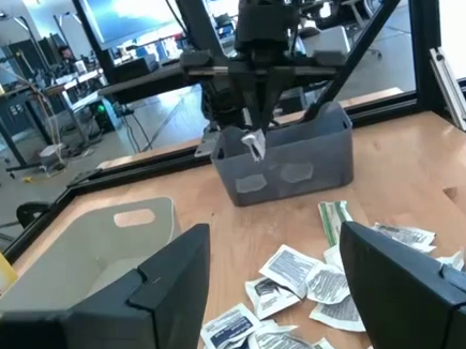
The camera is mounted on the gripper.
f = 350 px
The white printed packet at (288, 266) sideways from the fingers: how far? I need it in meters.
right 0.038 m
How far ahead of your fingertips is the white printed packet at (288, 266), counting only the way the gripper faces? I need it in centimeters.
20.3 cm
